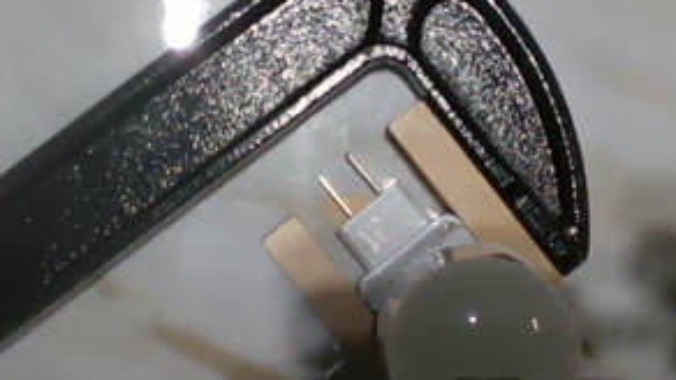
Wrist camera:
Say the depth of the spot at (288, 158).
36.4cm
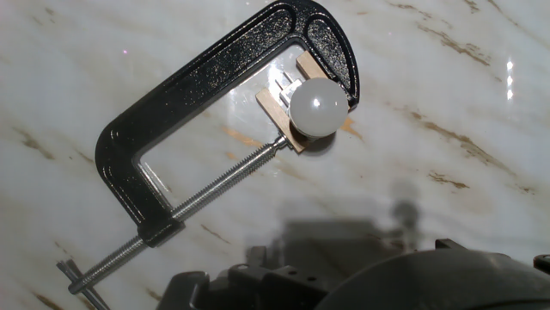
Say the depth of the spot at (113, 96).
42.2cm
